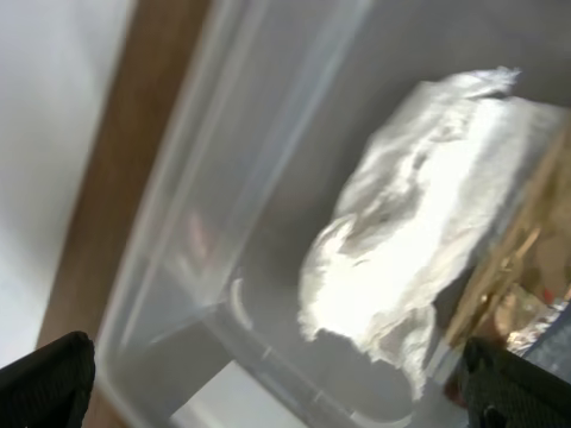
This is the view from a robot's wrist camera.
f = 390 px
Depth-wise, of the surface at (361, 284) and the surface at (261, 212), the nearer is the surface at (361, 284).
As for the surface at (497, 264) and the surface at (196, 402), the farther away is the surface at (196, 402).
The direct distance between the surface at (497, 264) and the surface at (361, 284) works out to sixty-nine millimetres.
